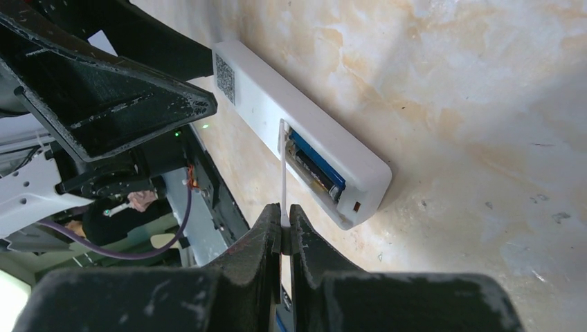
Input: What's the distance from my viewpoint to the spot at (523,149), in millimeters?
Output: It's roughly 87 mm from the lens.
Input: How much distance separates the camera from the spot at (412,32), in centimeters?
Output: Maybe 10.3 cm.
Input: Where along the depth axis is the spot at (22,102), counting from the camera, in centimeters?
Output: Close to 15.0 cm.
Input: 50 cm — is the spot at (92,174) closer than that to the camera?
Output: yes
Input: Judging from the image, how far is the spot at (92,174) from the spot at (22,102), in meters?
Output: I'd say 0.217 m.
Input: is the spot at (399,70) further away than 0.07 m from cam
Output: yes
